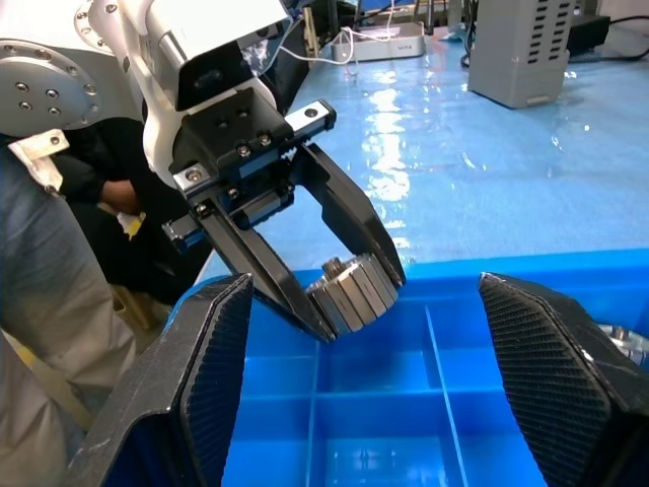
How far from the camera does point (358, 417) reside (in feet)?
0.544

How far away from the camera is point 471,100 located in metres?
0.582

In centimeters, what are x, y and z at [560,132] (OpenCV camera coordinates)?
(28.3, -12.8, 45.5)

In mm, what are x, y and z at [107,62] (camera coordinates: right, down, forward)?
(-99, -87, 189)

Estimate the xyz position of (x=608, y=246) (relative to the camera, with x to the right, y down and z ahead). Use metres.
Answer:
(0.211, 0.002, 0.282)

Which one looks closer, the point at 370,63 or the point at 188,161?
the point at 188,161

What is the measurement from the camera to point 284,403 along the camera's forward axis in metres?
0.161

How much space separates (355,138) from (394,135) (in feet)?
0.165

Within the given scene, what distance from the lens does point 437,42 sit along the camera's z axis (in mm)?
950

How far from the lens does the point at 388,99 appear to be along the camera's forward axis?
0.639m

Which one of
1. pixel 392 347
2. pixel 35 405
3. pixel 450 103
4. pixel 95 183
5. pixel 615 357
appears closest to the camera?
pixel 615 357

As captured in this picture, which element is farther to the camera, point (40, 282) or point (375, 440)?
point (40, 282)

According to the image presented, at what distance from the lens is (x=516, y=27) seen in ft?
1.587

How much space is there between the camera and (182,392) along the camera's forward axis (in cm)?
6.0

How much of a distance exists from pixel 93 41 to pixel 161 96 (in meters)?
0.065

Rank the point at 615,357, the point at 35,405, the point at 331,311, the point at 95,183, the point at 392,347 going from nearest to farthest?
the point at 615,357 → the point at 331,311 → the point at 392,347 → the point at 35,405 → the point at 95,183

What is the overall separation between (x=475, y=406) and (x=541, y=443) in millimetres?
92

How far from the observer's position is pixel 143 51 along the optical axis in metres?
0.138

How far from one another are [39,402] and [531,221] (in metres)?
0.849

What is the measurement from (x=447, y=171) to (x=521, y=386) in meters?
0.354

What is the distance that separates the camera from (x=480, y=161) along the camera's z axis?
1.377ft

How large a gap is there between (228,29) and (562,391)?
0.404 ft
